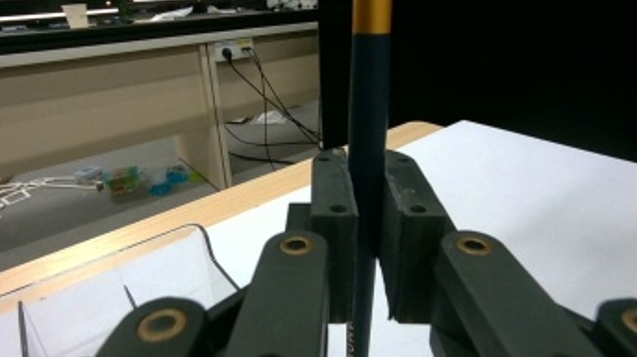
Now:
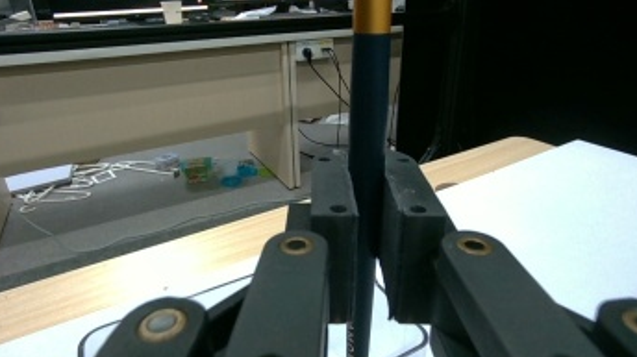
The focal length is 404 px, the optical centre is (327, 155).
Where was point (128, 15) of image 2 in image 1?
[27, 21]
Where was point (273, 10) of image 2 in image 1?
[189, 11]
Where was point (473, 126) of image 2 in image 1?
[392, 116]
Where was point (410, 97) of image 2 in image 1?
[331, 91]
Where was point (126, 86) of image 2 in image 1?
[30, 97]
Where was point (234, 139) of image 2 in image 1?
[161, 146]
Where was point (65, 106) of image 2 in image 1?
out of view
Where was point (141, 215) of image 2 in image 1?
[62, 234]
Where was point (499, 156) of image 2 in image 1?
[395, 140]
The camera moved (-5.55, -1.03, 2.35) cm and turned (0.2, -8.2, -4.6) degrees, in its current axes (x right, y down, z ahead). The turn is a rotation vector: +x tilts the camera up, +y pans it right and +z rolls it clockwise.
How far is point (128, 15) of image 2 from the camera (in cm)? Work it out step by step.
In image 1: (27, 21)
Lens distortion: small
Without the rotation = (27, 21) rotated by (-0.2, 8.2, 4.6) degrees = (119, 15)
Parallax in x = 119 - 128 = -9 px, too small to triangulate
Depth by eye ≈ 170.3 cm
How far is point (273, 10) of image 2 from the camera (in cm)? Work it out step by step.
In image 1: (189, 11)
Lens distortion: small
Without the rotation = (189, 11) rotated by (-0.2, 8.2, 4.6) degrees = (262, 10)
Parallax in x = 262 - 273 = -11 px
Pixels from centre = 262 - 327 = -65 px
Depth = (focal length * move right - pixels from centre * move ahead) / parallax = (404 * (-5.55) - (-65) * 2.35) / (-11) = (-2242.2 - (-152.75)) / (-11) = -2089.45 / (-11) = 189.9 cm
